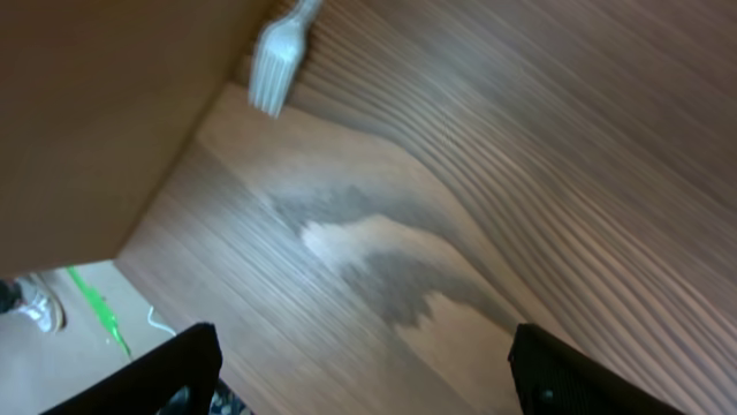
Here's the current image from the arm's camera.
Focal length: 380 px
Query: Depth to point (288, 228), please. Report lengths in cm.
Result: 27.5 cm.
Query: Which is closer to the camera if you compare point (393, 178) and point (73, 280)?
Result: Point (393, 178).
Query: How far is point (393, 178) to point (393, 339), in cm?
Result: 11.5 cm.
Query: Point (207, 356) — depth, in cm?
Result: 8.9 cm.
Query: How far is point (207, 356) from point (288, 228), in cm?
Result: 18.8 cm.
Query: Distance between point (483, 238) and point (30, 97) please
Report lengths in cm.
Result: 25.4 cm.
Query: Give the depth of point (30, 97) relative to the camera. Report lengths in cm.
Result: 17.9 cm.
